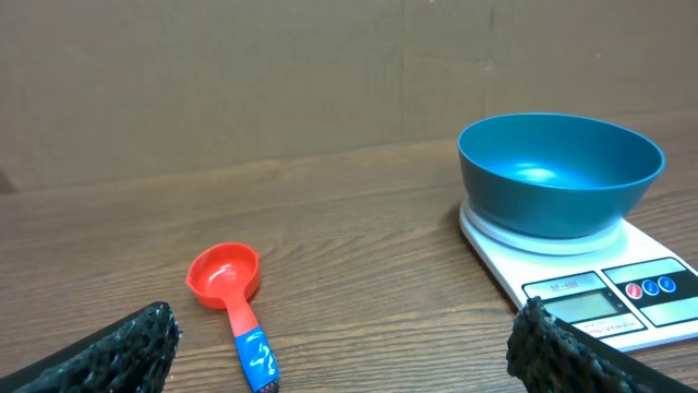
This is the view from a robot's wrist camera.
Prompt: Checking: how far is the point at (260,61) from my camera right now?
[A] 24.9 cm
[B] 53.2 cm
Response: B

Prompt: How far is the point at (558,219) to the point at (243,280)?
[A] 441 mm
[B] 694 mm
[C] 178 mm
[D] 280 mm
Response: D

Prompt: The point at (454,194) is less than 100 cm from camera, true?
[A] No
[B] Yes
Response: B

